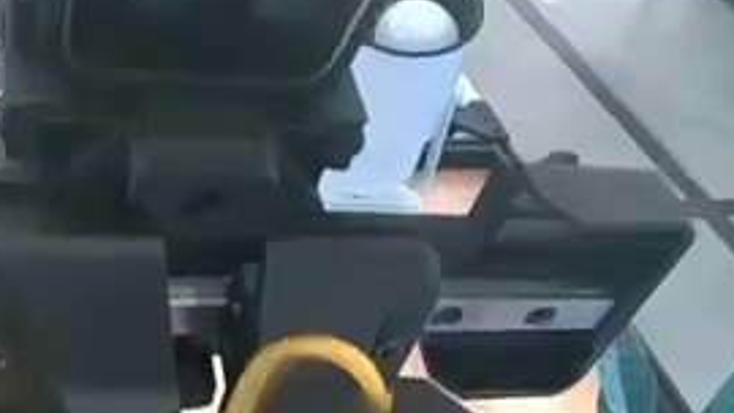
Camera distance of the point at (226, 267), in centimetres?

Estimated at 15.3 centimetres.

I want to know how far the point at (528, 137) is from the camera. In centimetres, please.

The camera is 256.3 centimetres from the point at (528, 137).

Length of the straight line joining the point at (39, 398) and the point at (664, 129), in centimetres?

That's roughly 278.2 centimetres.

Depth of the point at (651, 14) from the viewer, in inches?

It's about 135.7 inches away.

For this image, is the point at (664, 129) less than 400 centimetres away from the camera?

Yep.

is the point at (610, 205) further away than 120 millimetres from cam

Yep.

